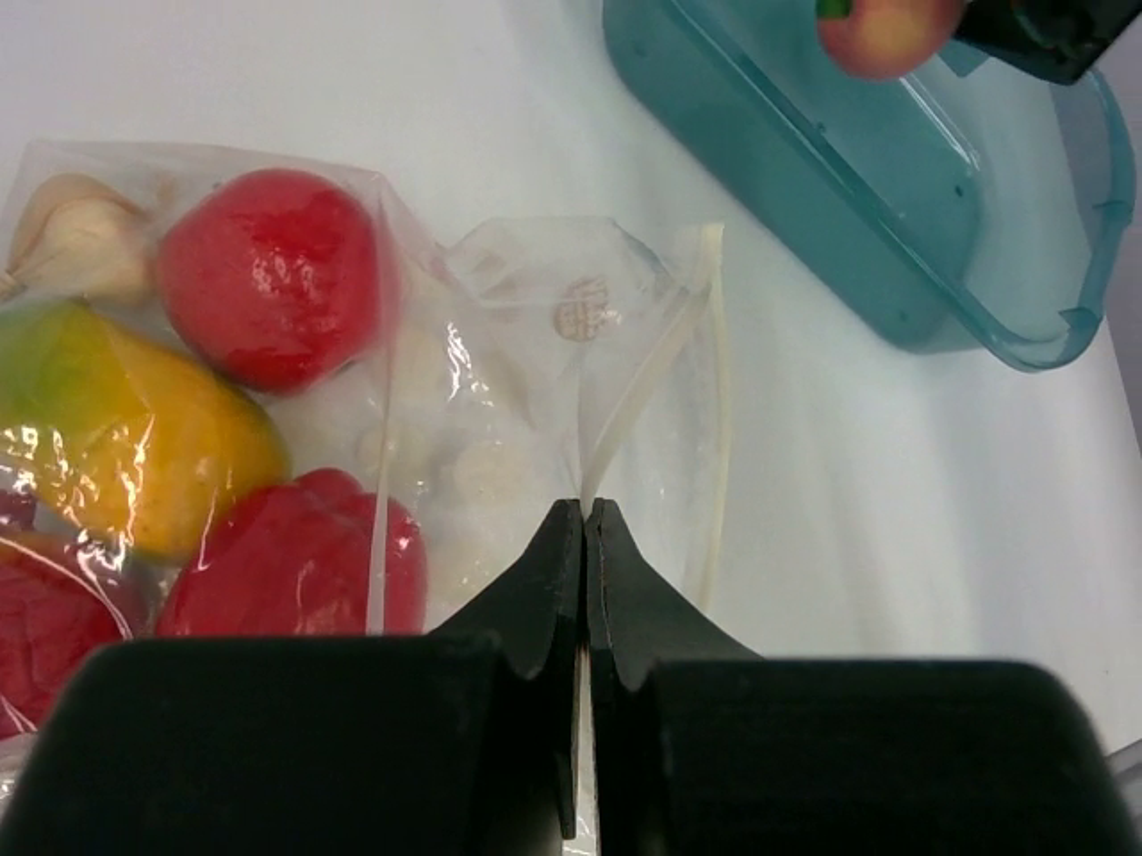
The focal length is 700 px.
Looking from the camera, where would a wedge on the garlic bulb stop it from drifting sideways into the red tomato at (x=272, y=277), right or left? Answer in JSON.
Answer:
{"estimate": "right"}
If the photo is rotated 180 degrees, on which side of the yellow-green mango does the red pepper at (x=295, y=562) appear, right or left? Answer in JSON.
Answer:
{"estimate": "left"}
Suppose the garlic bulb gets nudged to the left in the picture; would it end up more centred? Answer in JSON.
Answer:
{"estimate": "no"}
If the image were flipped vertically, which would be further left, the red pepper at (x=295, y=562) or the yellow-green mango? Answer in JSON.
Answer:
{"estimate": "the yellow-green mango"}
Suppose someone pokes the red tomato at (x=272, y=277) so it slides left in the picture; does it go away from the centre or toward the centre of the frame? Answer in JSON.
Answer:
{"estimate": "away from the centre"}
